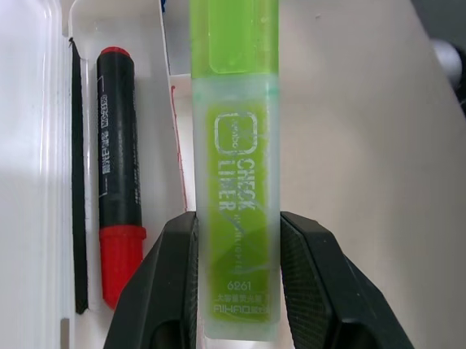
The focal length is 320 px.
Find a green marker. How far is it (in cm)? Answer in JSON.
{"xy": [234, 171], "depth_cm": 8.8}
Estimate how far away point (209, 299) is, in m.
0.10
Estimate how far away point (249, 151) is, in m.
0.09
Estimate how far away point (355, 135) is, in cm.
16.5
